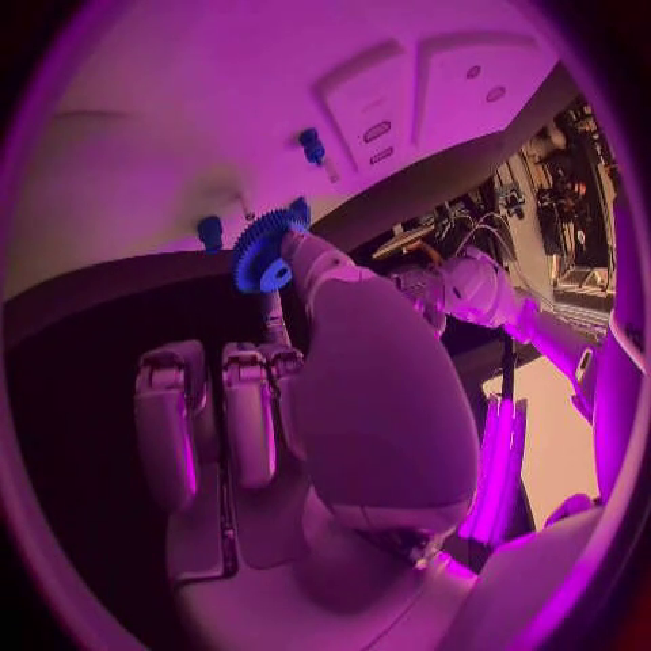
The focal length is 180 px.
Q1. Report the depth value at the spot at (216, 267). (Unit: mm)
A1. 249 mm

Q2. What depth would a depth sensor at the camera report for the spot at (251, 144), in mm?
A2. 89 mm

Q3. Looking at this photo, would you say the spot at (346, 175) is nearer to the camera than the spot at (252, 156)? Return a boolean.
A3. false

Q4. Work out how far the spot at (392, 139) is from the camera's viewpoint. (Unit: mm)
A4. 122 mm

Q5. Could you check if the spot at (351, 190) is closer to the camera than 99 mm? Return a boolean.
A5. false

